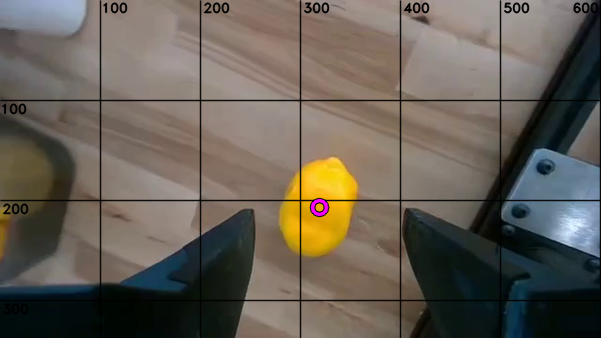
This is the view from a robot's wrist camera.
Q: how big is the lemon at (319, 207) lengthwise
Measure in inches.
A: 3 inches
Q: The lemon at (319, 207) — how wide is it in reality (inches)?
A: 2 inches
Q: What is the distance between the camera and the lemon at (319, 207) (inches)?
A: 7 inches
